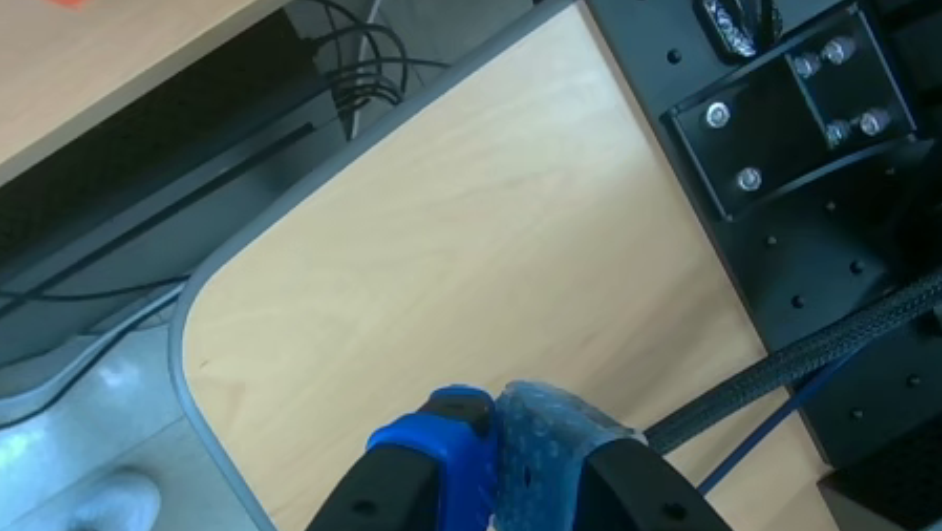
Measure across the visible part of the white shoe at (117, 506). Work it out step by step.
Actual span ≈ 9.6 cm
Edge pixels: (89, 492), (153, 524)
Span in the image = √((153 - 89)² + (524 - 492)²) = 72 px
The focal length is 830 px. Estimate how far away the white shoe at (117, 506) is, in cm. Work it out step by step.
Distance from the camera = focal length · actual span / span in the image = 830 · 9.6 / 72 = 110.7 cm
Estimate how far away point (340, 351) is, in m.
0.368
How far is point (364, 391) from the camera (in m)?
0.372
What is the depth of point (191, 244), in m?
0.744
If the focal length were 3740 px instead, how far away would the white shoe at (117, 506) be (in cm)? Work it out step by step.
Distance from the camera = focal length · actual span / span in the image = 3740 · 9.6 / 72 = 498.7 cm
